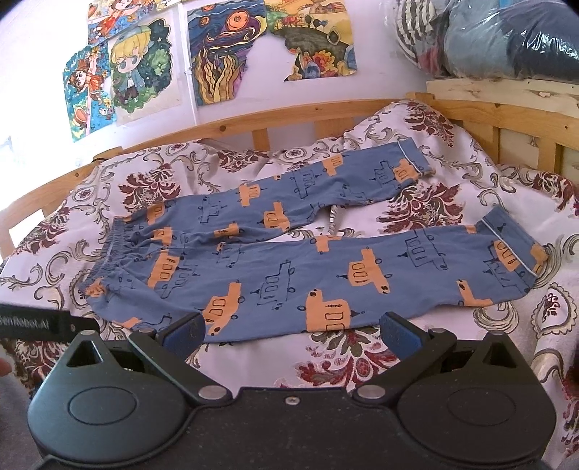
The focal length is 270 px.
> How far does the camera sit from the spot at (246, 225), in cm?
48.0 centimeters.
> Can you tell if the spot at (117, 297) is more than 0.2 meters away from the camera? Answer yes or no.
Yes.
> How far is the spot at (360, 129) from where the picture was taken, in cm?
63.1 centimeters.
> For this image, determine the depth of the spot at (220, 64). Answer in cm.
68.9 centimeters.
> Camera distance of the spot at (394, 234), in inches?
14.6 inches.
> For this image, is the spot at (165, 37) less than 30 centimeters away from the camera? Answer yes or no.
No.
